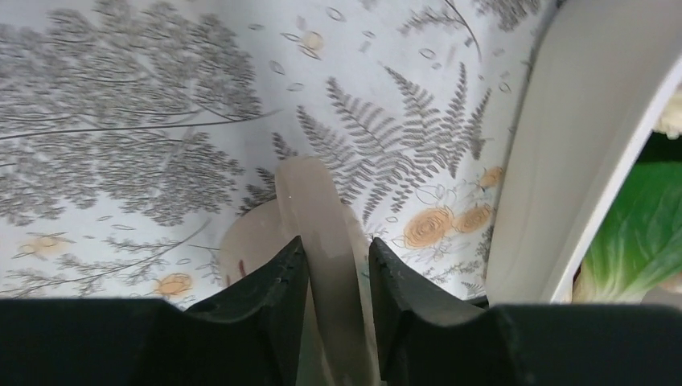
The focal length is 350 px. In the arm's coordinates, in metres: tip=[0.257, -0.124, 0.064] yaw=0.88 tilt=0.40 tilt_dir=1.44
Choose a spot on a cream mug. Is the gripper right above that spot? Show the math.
Cream mug: pixel (309, 213)
Where the gripper would land: (337, 240)
Gap right in the picture ≈ -0.012 m
Gap up in the picture ≈ 0.021 m
Picture right, in the arm's axes = (cos(yaw), sin(yaw)) = (cos(0.88), sin(0.88)) = (0.637, 0.771)
Picture up, in the arm's axes = (-sin(yaw), cos(yaw)) = (-0.771, 0.637)
Move = gap right * picture right + gap up * picture up = -0.012 * (0.637, 0.771) + 0.021 * (-0.771, 0.637) = (-0.024, 0.004) m
Target = tip + move = (0.257, -0.124) + (-0.024, 0.004) = (0.233, -0.120) m
Distance to move = sqrt((-0.024)^2 + 0.004^2) = 0.024 m
Lined up (within 0.02 m)? 0.024 >= 0.02, so no
